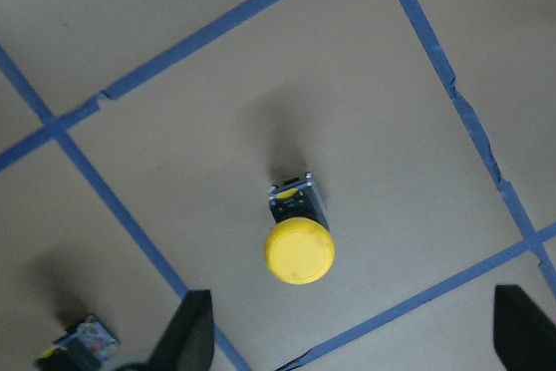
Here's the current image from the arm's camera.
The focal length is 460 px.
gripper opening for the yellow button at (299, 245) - 38 mm
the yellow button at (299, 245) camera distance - 248 mm
